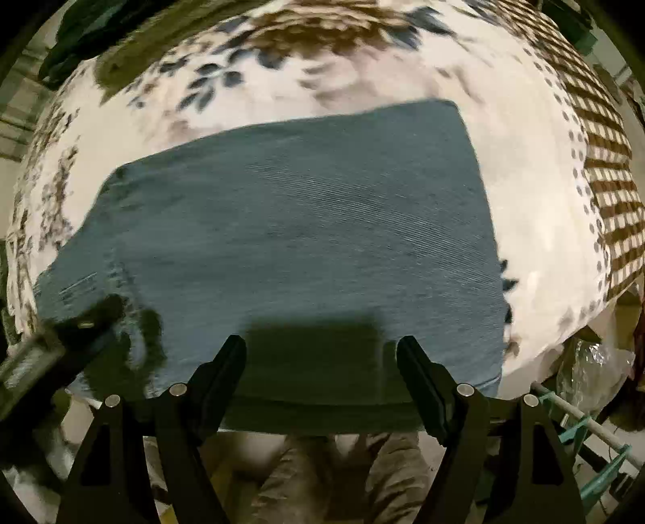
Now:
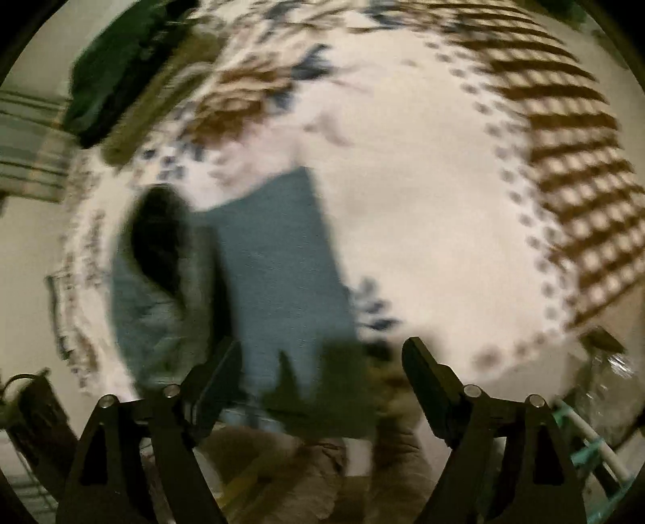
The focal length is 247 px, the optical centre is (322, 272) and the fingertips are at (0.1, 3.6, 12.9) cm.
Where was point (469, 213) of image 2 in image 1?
[557, 194]
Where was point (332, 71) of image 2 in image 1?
[452, 34]
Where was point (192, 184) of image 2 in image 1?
[261, 91]
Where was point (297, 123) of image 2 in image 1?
[427, 62]
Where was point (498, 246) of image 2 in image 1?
[575, 226]
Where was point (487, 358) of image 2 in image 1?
[566, 321]
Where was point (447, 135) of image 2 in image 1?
[547, 127]
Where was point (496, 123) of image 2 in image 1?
[572, 130]
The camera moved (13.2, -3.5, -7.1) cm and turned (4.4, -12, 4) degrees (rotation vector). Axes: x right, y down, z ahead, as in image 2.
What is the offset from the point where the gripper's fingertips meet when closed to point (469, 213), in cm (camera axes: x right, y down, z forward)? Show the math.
Same point in image 1: (557, 194)
Lens distortion: too large to triangulate
Depth ≈ 16.4 cm
Right of the camera ≈ 11.4 cm
Down from the camera ≈ -4.5 cm
From the fingertips = (right, down, depth) - fingertips = (11.4, -4.5, 16.4) - (0.1, 3.6, 12.9) = (11.3, -8.1, 3.5) cm
Would closing now pinch that exact spot? no
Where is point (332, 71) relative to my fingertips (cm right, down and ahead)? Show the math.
Same point in image 1: (452, 34)
Lens distortion: too large to triangulate
Depth ≈ 19.4 cm
Right of the camera ≈ 1.0 cm
Down from the camera ≈ -20.9 cm
From the fingertips = (right, down, depth) - fingertips = (1.0, -20.9, 19.4) - (0.1, 3.6, 12.9) = (0.9, -24.5, 6.5) cm
Would closing now pinch that exact spot? no
